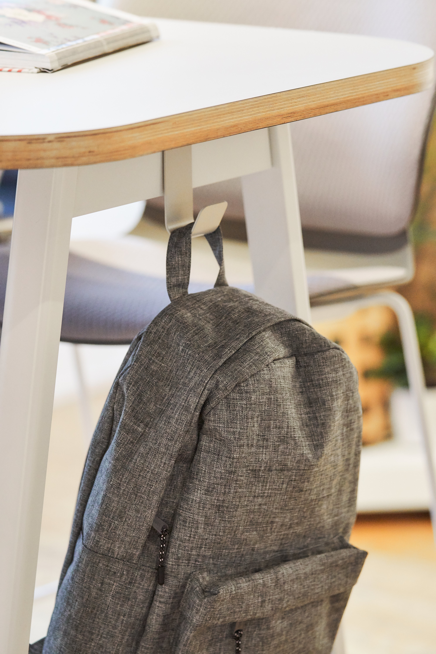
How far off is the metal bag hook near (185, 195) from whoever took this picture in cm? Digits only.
109.8
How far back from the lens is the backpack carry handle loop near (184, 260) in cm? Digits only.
112.5
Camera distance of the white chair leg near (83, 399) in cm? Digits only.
191.7
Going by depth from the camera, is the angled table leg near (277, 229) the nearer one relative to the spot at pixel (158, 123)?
no
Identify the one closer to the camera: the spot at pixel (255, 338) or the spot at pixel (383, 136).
spot at pixel (255, 338)
